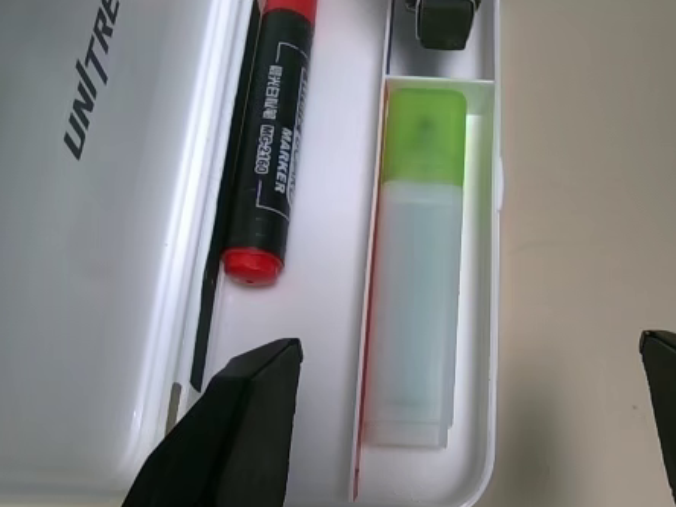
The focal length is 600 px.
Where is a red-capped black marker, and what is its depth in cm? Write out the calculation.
Position in the image: (268, 153)
Edges: (244, 120), (300, 128)
Apparent size = sqrt((300 - 244)^2 + (128 - 120)^2) = 57 px
True size ≈ 1.7 cm
Depth = focal length * true size / apparent size = 600 * 1.7 / 57 = 17.9 cm
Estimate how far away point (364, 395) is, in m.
0.167
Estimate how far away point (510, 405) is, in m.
0.175
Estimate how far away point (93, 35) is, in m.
0.134
